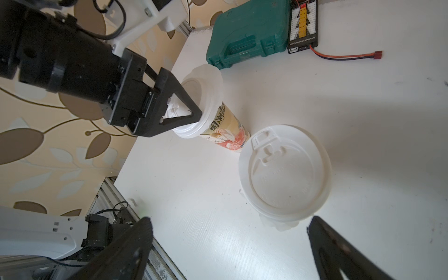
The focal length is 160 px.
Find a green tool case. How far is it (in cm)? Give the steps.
Location: (251, 29)
Edge pixels: (210, 42), (288, 19)
Apparent span = sqrt((288 - 210)^2 + (42 - 19)^2) = 81 px
Actual span ≈ 24.0 cm
Depth = focal length * actual span / apparent span = 160 * 24.0 / 81 = 47.4 cm
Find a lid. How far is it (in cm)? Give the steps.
Location: (285, 166)
Edge pixels: (240, 179), (330, 166)
Apparent span = sqrt((330 - 240)^2 + (179 - 166)^2) = 91 px
Actual span ≈ 8.1 cm
Depth = focal length * actual span / apparent span = 160 * 8.1 / 91 = 14.2 cm
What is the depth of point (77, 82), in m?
0.14
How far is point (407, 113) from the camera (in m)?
0.25
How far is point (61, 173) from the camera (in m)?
0.57
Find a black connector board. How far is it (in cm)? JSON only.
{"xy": [304, 15], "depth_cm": 40.5}
